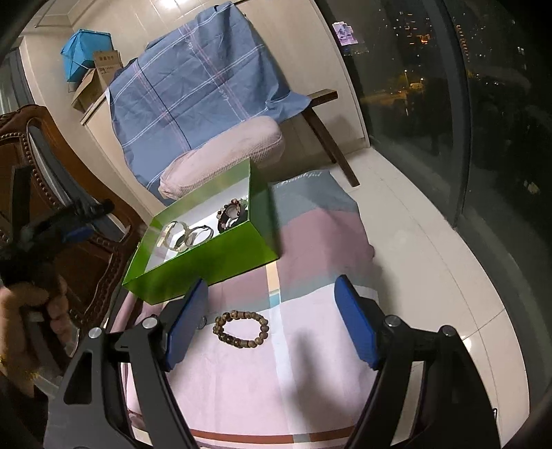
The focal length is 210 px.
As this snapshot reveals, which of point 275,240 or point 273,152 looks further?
point 273,152

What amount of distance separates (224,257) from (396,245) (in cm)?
63.7

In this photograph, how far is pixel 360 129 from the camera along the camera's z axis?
1082 mm

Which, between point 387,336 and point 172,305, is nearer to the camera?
point 387,336

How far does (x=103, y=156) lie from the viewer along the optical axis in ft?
3.43

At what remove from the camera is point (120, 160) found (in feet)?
3.60

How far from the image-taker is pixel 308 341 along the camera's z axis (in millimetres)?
180

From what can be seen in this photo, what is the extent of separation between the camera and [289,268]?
255mm

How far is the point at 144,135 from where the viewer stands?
92.7 cm

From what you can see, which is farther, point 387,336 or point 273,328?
point 273,328

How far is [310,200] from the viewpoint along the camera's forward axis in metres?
0.32

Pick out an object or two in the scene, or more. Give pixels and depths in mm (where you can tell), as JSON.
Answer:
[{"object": "dark window", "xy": [465, 103]}, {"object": "brown bead bracelet", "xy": [241, 327]}, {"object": "pink cloth", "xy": [310, 380], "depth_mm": 150}]

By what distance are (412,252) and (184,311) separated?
2.414 ft

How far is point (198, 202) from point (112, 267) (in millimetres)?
237

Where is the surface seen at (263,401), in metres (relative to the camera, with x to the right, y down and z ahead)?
(-0.009, 0.168, 0.149)

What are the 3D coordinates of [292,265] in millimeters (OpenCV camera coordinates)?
(24, 50, 255)

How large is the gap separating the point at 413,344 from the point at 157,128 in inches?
48.59

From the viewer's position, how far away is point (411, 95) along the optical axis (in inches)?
21.33
